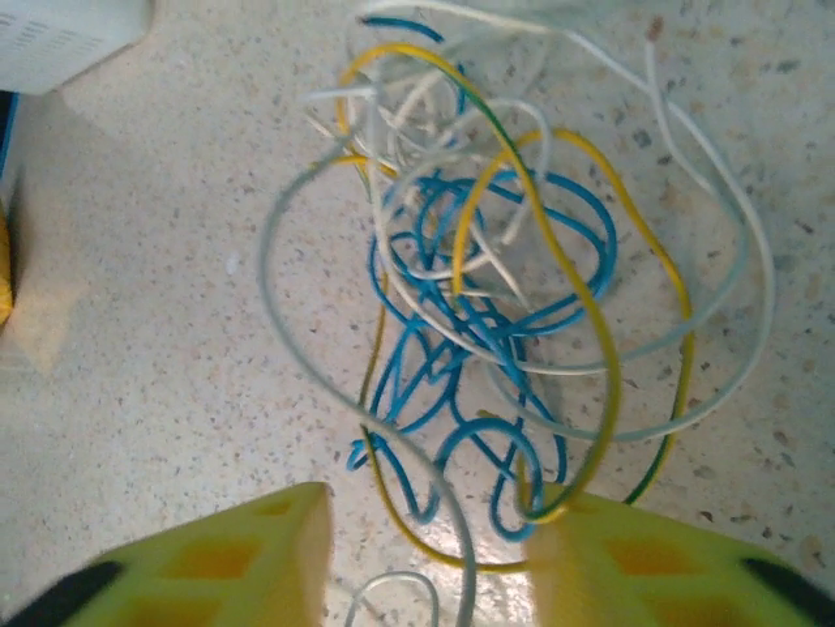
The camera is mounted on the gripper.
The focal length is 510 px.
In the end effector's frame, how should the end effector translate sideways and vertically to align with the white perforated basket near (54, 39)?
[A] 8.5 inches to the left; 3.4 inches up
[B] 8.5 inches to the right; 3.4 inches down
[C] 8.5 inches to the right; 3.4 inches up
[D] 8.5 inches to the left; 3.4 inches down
[A]
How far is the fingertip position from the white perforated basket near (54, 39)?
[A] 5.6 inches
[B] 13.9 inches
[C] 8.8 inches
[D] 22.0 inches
[B]
